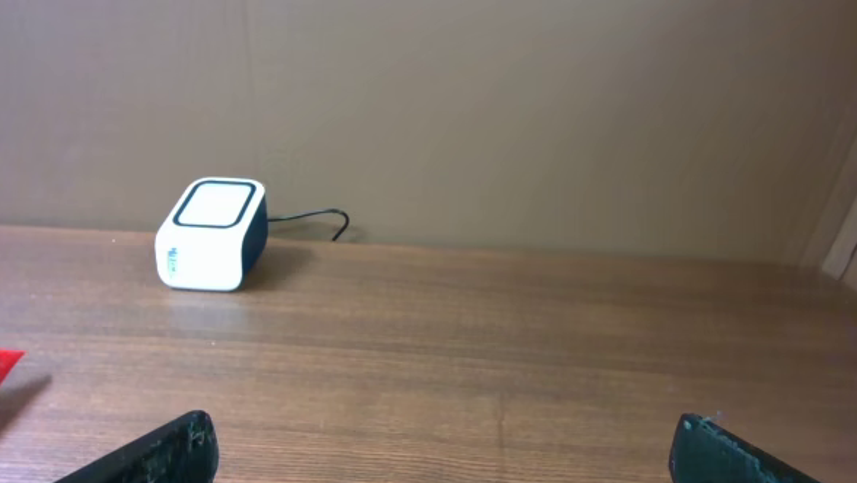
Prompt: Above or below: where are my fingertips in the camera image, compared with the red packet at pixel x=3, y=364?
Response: below

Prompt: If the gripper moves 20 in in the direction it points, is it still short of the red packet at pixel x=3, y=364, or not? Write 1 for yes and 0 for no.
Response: 0

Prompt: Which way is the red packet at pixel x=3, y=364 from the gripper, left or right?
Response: left

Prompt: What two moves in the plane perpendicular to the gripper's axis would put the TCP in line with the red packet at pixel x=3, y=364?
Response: 12.5 in left, then 5.3 in down

